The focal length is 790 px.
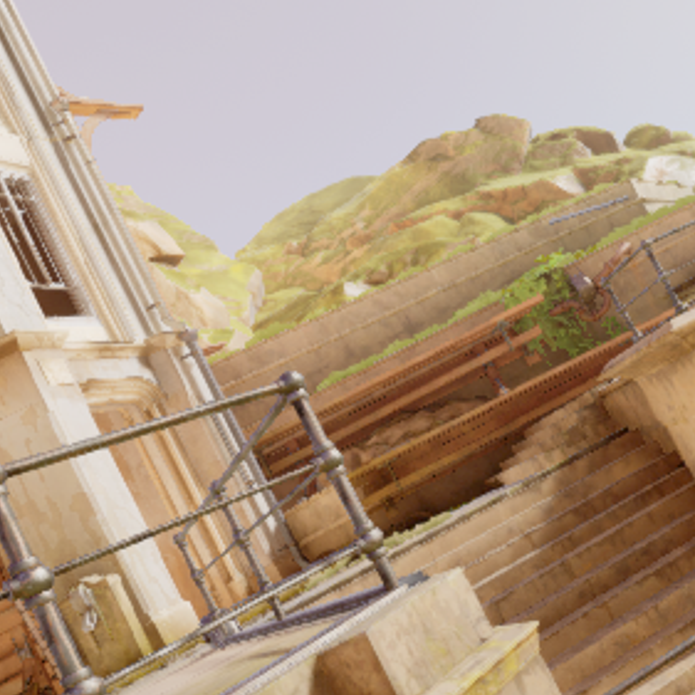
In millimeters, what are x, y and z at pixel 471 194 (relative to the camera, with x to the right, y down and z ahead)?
(4231, -4998, 26201)

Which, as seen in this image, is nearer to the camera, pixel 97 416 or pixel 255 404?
pixel 97 416

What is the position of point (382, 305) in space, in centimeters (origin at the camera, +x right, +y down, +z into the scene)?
(85, -84, 1691)

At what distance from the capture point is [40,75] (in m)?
15.4

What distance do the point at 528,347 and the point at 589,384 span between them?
3.01m

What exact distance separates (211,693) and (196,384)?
10848 millimetres

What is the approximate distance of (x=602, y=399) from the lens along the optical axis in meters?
9.20

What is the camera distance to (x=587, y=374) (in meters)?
12.4

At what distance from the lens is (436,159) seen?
30.1 metres

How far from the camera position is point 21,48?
15.6 metres

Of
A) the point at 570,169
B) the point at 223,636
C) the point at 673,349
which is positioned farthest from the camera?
the point at 570,169

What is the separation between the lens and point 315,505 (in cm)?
1308

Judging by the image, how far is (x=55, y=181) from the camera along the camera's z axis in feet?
47.9

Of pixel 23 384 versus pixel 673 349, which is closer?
pixel 673 349

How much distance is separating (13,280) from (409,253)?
11.2m

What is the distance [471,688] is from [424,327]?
14320 millimetres

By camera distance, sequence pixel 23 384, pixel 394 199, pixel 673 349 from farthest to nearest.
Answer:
pixel 394 199, pixel 23 384, pixel 673 349

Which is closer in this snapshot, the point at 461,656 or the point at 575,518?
the point at 461,656

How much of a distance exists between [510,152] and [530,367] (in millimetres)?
15894

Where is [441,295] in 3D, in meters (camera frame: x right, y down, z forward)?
(2.10, -1.08, 16.94)

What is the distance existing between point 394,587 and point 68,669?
3.85 feet

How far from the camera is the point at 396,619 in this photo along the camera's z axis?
107 inches

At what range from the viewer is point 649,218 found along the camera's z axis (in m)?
15.5
